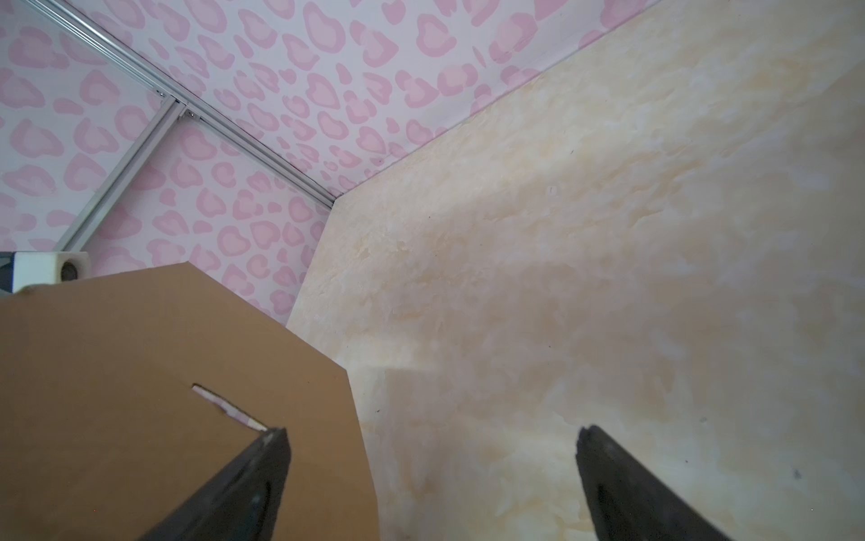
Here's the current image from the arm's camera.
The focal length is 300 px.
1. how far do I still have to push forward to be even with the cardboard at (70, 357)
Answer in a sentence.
In the gripper's forward direction, the gap from the tips to the cardboard at (70, 357) measures 1.7 inches.
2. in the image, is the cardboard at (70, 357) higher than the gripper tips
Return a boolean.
True.
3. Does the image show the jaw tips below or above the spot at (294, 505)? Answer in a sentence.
The jaw tips appear above the spot at (294, 505) in the image.
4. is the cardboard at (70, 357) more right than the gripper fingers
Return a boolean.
false
